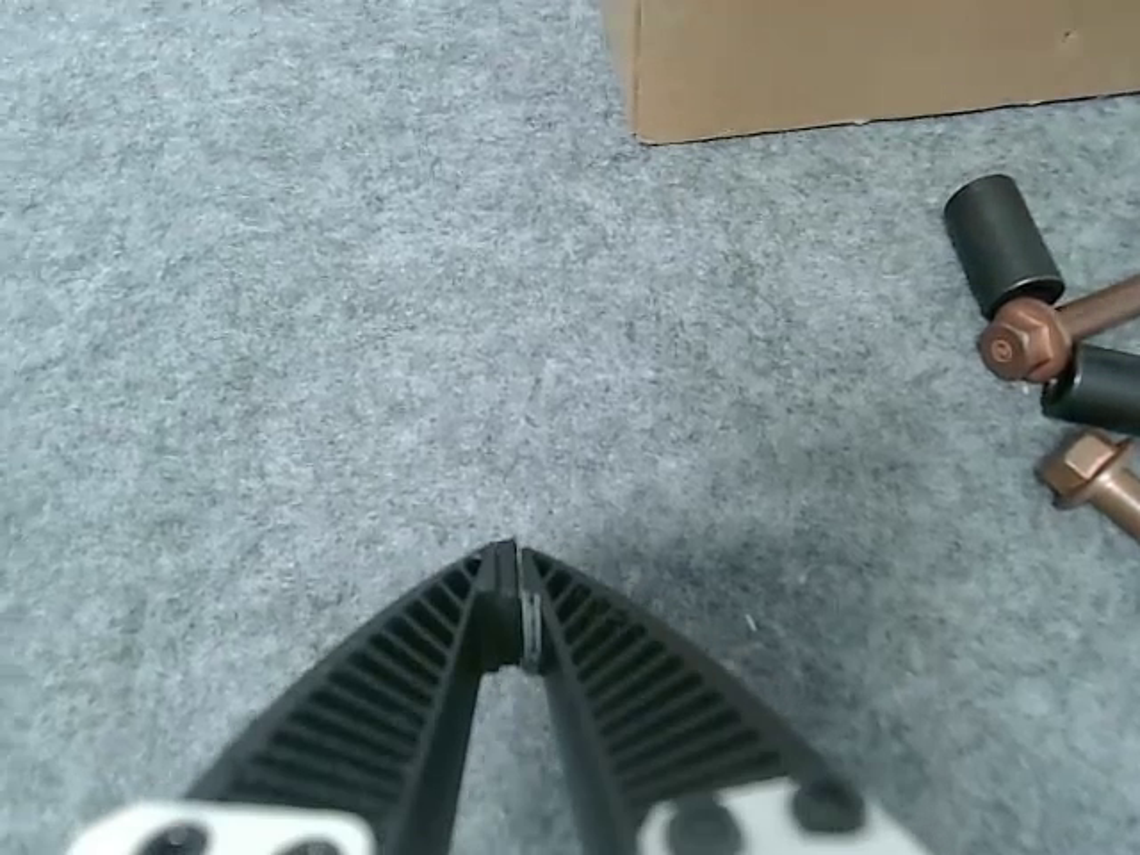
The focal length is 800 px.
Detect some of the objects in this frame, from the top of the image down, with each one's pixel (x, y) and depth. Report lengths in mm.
1. cardboard box: [690, 70], 212 mm
2. black cylinder: [1003, 253], 196 mm
3. copper hex bolt: [1028, 339], 184 mm
4. black cylinder: [1099, 387], 178 mm
5. copper hex bolt: [1092, 469], 170 mm

